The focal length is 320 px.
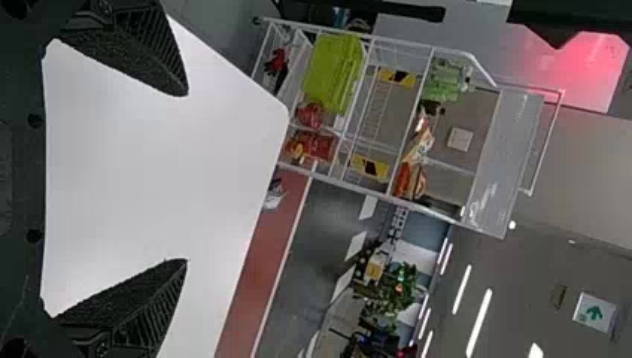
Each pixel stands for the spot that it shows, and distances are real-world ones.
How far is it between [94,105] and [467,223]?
156.3 centimetres

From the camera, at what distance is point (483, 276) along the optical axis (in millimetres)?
6522

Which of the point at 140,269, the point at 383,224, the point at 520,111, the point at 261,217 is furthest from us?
the point at 383,224

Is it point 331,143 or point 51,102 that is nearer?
point 51,102

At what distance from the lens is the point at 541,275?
4.014m

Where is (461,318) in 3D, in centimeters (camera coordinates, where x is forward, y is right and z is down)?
(705.0, 319.2, 310.2)

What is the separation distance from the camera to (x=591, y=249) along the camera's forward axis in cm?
314.6

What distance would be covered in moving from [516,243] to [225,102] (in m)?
6.136

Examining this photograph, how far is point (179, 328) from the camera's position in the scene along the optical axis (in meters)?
0.460

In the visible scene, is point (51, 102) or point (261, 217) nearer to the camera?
point (51, 102)

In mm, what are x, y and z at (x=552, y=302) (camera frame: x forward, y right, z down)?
(3494, 2583, 1363)

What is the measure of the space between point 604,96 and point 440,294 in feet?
29.166

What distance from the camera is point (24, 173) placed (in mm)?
84

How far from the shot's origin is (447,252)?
9989 millimetres

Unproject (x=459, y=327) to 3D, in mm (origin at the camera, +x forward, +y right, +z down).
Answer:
(6916, 3101, 3238)

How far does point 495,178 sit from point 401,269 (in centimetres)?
877.2

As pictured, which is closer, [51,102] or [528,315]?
[51,102]

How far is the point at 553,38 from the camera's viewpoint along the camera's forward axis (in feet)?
5.008

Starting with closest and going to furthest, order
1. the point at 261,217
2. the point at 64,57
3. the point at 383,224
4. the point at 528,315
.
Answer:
the point at 64,57 < the point at 261,217 < the point at 528,315 < the point at 383,224

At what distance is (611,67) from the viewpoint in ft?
5.894

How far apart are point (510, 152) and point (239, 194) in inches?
58.50

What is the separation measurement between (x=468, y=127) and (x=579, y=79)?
648 millimetres

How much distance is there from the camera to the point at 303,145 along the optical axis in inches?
63.02
